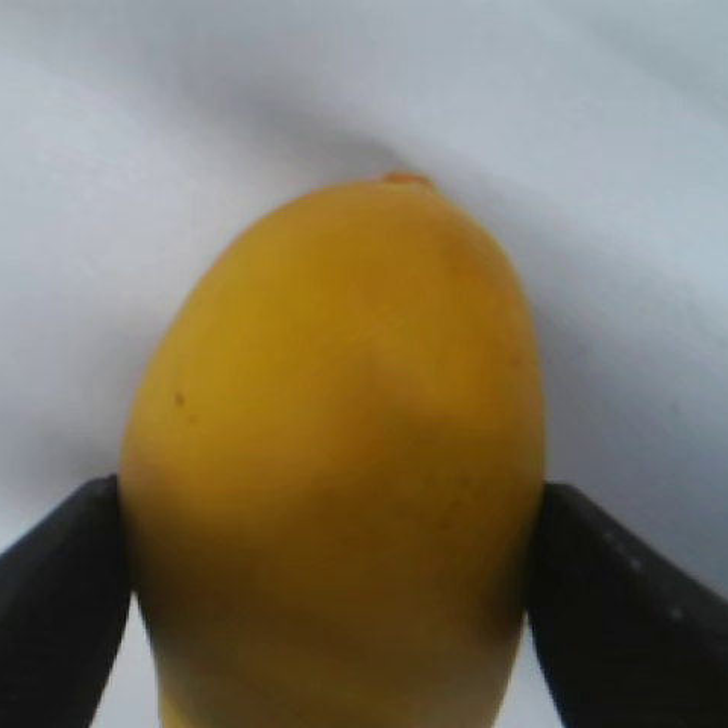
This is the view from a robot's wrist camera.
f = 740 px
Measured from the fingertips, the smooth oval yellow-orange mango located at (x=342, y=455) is 3.4 cm away.
